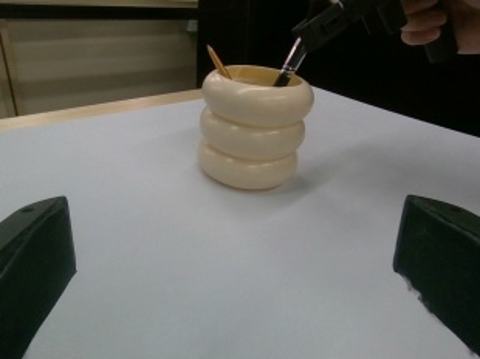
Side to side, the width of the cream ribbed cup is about 0.096 m.
